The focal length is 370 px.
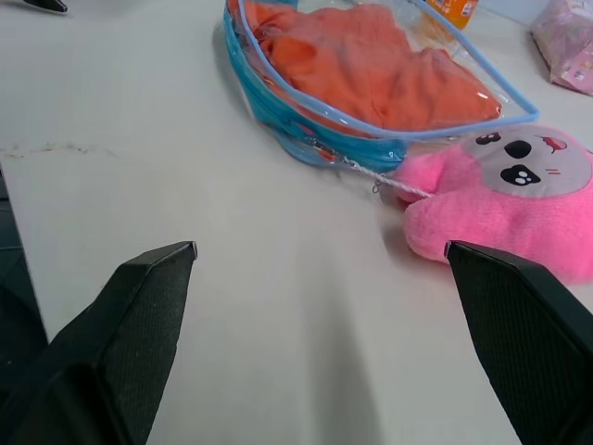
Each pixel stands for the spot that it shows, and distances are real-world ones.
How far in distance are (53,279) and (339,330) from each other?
0.388 feet

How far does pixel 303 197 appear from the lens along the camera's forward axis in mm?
209

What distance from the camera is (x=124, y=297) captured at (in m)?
0.066

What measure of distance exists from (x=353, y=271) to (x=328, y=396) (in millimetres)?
61

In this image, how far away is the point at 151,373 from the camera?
70mm

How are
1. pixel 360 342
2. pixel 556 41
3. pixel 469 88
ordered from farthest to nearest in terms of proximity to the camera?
1. pixel 556 41
2. pixel 469 88
3. pixel 360 342

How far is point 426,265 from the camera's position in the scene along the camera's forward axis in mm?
186

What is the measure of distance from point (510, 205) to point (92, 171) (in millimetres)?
209

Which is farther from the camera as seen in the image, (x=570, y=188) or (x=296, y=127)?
(x=296, y=127)

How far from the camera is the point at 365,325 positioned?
15.6cm

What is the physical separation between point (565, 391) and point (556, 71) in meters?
0.545

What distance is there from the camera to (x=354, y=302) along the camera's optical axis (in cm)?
16.3

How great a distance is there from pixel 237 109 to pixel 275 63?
0.138 ft

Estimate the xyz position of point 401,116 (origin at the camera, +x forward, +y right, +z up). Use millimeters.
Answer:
(253, 75, 73)

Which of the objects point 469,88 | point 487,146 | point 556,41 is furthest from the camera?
point 556,41

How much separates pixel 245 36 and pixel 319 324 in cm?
22.3

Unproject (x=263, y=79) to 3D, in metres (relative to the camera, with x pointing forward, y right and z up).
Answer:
(0.246, -0.019, 0.095)

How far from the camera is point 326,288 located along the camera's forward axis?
0.166m

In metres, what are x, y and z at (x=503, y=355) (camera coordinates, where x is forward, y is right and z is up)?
(0.075, 0.043, -0.028)

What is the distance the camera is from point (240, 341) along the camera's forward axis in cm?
14.1

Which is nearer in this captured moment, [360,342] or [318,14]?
[360,342]

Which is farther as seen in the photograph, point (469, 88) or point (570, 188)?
point (469, 88)

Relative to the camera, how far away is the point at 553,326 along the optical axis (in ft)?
0.203
